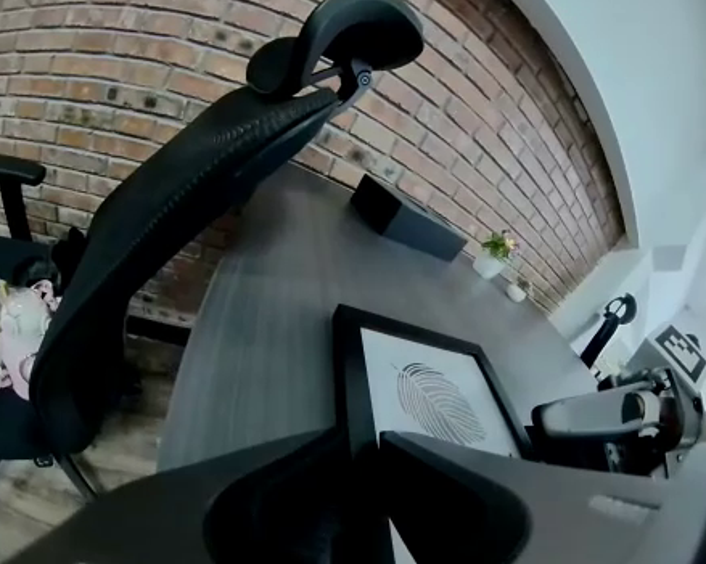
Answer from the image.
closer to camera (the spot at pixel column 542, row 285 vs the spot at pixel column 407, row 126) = spot at pixel column 407, row 126
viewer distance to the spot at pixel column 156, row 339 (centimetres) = 74.7
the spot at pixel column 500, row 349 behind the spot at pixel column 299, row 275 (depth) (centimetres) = 10.1
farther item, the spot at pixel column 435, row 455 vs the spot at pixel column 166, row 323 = spot at pixel column 166, row 323
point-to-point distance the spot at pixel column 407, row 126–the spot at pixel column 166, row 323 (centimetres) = 95.3
